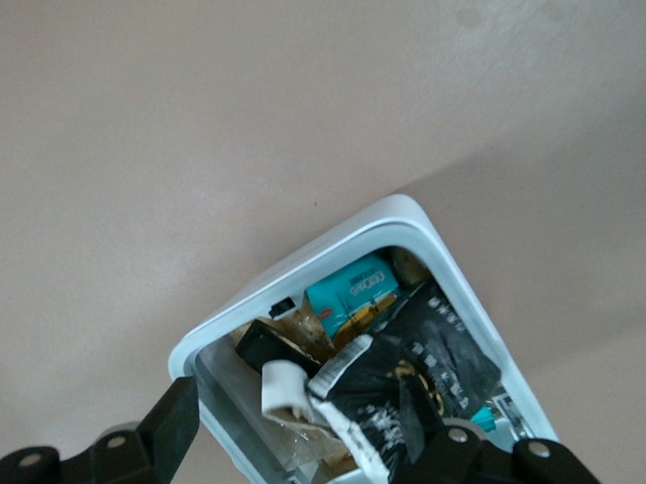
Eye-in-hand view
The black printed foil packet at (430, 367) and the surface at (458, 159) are 147 mm apart.
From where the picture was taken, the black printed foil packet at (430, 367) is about 167 mm away.
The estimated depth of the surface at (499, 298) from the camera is 276 mm.
